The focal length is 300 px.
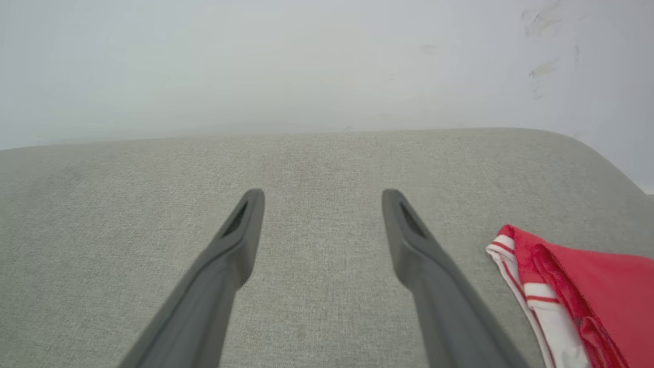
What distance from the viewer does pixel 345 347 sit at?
19.9cm

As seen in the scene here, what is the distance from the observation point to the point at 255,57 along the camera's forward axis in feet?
1.791

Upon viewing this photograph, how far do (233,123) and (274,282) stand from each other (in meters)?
0.480

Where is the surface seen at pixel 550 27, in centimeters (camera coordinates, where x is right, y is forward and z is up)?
(37.3, 48.3, 26.1)

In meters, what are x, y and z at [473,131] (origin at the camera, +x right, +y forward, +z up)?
(0.208, 0.423, 0.075)

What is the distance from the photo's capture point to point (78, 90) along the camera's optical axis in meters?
0.616

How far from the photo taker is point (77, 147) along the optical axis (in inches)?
19.02

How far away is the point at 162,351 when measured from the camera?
5.6cm

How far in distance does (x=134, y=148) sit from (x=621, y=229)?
0.609 m

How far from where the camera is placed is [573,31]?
48.3cm

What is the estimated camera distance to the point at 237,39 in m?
0.529

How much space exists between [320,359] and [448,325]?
0.157 metres

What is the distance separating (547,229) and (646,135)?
0.568 m

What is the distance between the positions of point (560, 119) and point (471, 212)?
1.514ft

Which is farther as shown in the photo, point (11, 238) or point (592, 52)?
point (592, 52)

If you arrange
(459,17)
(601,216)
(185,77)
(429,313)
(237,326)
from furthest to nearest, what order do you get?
(185,77), (459,17), (601,216), (237,326), (429,313)

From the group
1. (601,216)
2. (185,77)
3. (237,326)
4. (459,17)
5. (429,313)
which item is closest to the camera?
(429,313)

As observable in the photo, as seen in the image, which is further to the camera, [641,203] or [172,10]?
[172,10]

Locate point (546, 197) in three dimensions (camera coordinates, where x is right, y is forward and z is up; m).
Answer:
(0.222, 0.300, -0.013)

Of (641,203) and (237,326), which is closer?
(237,326)

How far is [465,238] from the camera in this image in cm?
26.2

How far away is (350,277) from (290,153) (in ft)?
0.676

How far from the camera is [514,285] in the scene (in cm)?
22.4
